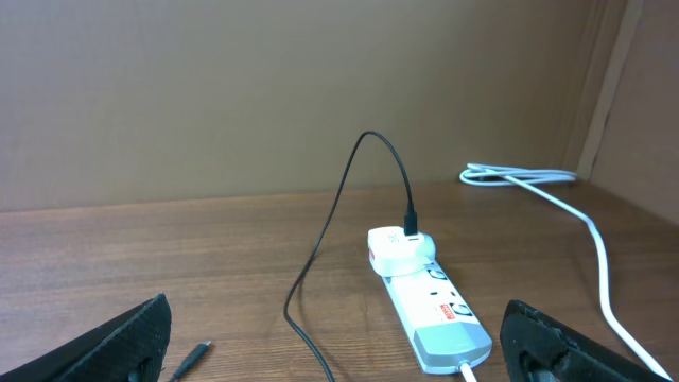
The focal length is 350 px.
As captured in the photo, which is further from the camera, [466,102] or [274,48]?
[466,102]

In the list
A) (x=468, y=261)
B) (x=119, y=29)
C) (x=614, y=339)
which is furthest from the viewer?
(x=119, y=29)

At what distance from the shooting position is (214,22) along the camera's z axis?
51.8cm

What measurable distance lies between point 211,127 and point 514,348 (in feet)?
1.882

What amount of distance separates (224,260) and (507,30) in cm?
57.2

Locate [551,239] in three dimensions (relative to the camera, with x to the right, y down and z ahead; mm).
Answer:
(295, 68, 469)

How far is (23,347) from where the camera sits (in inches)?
12.86

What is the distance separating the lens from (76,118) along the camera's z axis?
21.70 inches

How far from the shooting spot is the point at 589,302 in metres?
0.358

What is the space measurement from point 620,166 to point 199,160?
71.7cm

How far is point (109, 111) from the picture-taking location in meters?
0.552

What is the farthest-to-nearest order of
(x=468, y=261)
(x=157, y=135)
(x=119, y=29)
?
(x=157, y=135) > (x=119, y=29) > (x=468, y=261)

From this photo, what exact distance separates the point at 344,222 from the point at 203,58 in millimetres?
337

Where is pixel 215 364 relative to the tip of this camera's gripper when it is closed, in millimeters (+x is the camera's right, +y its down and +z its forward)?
(-106, 120, 208)

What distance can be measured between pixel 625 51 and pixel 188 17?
0.700 m

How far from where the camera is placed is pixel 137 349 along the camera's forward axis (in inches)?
3.15

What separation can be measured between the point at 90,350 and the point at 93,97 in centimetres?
60.9

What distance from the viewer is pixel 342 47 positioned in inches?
21.73

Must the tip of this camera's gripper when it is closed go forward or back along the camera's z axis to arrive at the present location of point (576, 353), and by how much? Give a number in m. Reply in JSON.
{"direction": "back", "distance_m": 0.028}

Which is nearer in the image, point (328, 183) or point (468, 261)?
point (468, 261)

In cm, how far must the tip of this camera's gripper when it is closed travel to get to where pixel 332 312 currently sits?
27.8

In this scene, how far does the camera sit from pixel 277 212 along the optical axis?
56.5 centimetres

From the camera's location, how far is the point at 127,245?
19.16 inches

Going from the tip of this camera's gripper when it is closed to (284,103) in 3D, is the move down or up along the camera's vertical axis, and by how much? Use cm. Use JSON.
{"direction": "up", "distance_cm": 18.0}

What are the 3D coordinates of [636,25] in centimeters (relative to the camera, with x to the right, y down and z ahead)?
(47.6, -26.0, 54.1)

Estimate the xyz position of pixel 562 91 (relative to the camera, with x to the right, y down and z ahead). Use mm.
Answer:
(412, -179, 620)

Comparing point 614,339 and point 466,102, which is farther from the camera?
point 466,102
